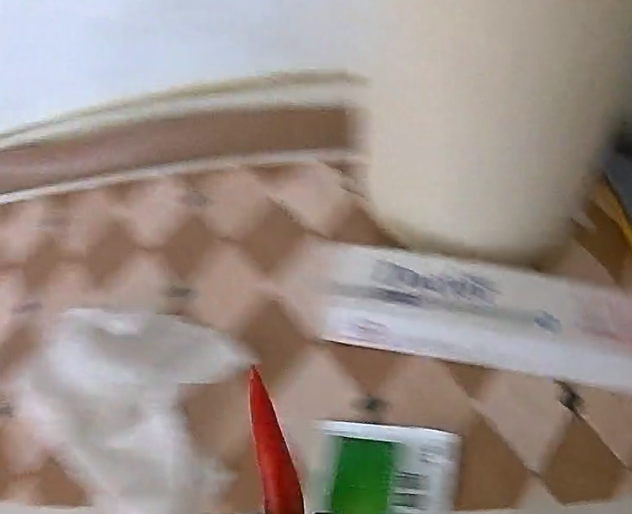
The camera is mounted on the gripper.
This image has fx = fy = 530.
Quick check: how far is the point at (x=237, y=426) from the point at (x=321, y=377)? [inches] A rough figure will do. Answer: 2 in
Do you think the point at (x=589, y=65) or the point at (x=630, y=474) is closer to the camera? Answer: The point at (x=589, y=65)
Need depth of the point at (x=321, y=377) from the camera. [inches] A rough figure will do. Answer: 12 in
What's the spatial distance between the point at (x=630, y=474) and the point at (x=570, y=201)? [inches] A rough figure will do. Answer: 7 in
